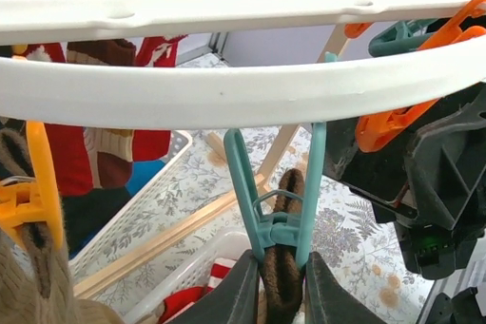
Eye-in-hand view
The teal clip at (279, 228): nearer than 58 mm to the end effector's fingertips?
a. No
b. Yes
b.
